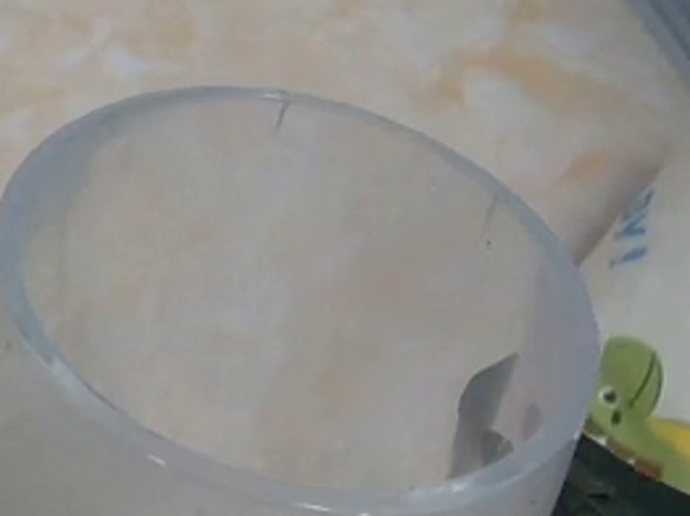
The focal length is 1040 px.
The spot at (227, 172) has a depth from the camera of 13.3 centimeters.
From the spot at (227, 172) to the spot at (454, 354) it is 3.7 centimeters.
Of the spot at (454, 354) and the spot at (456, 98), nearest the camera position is the spot at (454, 354).
